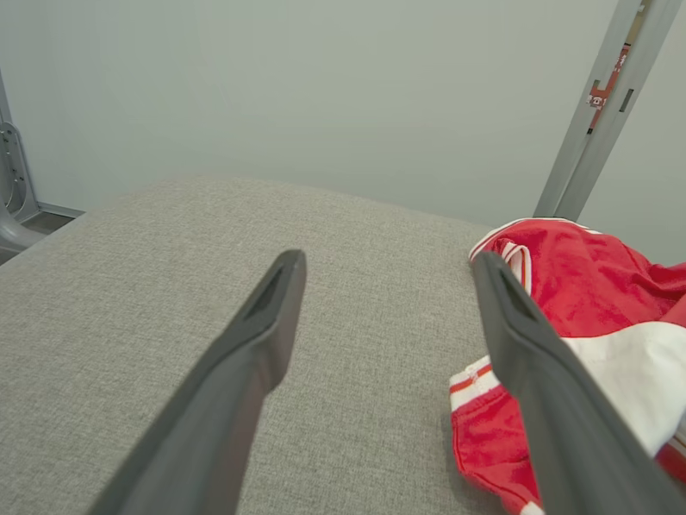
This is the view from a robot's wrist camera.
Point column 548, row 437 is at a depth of 65 millimetres.
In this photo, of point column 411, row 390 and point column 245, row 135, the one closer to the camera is point column 411, row 390.
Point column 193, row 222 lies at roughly 374 millimetres from the camera.
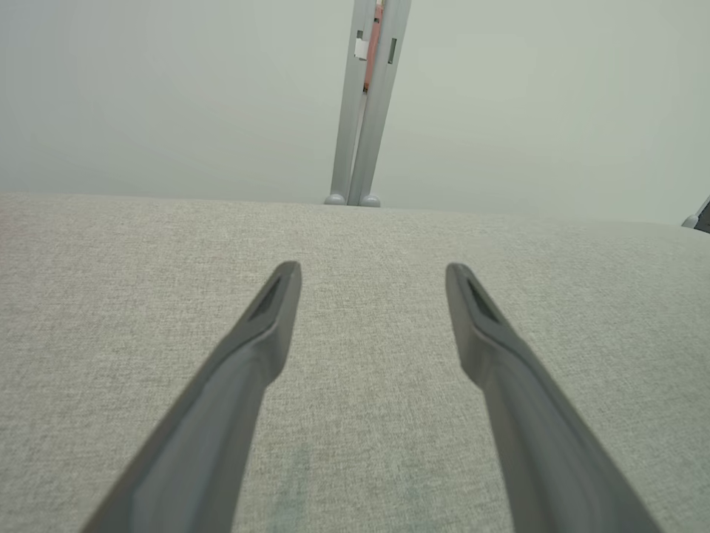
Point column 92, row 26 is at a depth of 440 millimetres.
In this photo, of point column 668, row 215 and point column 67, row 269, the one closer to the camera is point column 67, row 269.
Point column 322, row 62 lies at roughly 523 millimetres from the camera.
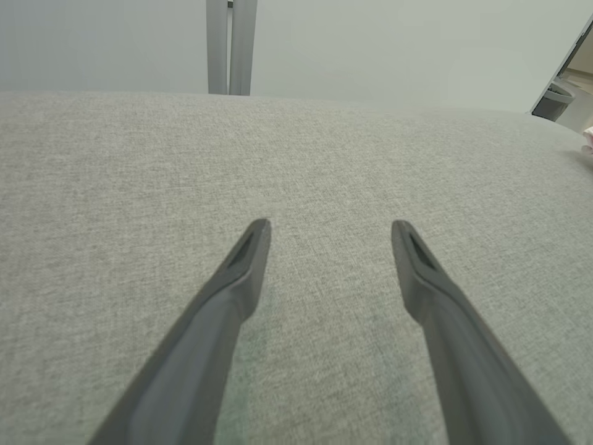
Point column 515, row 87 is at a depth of 811 millimetres.
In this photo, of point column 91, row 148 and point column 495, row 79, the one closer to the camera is point column 91, row 148.
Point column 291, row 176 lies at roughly 187 millimetres from the camera.
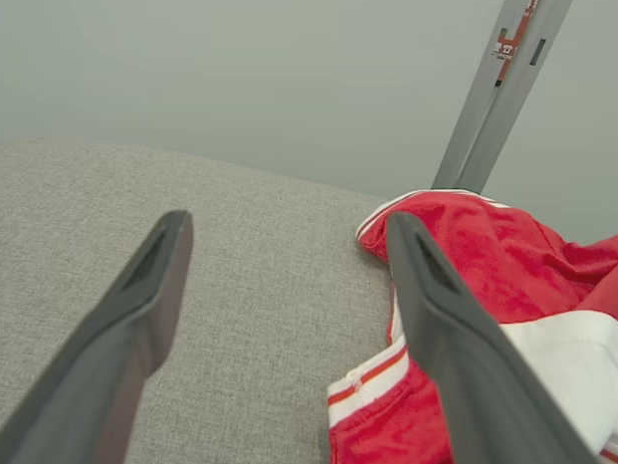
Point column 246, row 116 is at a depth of 704 millimetres.
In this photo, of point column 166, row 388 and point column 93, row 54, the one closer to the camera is point column 166, row 388.
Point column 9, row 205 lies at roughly 322 millimetres from the camera.
